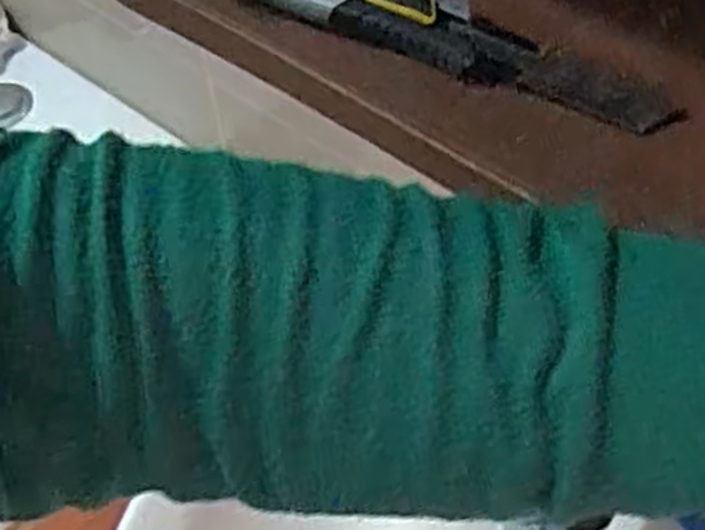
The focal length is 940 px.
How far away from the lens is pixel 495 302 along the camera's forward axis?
0.224m

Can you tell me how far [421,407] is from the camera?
0.219 metres

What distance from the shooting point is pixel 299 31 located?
349 mm

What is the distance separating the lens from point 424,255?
22.6 cm

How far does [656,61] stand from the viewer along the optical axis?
32.4cm

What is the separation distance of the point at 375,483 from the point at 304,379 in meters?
0.035

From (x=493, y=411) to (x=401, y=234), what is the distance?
1.82 inches

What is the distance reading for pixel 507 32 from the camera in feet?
1.083

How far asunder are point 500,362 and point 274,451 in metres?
0.057

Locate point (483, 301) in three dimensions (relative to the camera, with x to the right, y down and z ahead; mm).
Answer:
(31, 8, 224)

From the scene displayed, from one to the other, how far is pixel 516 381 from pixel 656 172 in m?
0.119

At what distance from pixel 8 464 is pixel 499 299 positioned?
0.386ft

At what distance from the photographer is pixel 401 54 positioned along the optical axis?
0.340 metres

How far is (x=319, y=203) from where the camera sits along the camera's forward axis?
228 mm

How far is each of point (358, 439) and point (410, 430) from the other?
1.3 centimetres

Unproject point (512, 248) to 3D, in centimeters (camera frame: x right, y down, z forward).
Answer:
(4.0, -0.4, 23.2)

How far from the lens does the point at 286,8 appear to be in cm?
35.1

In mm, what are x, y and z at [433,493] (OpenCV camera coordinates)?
(20, 54, 236)
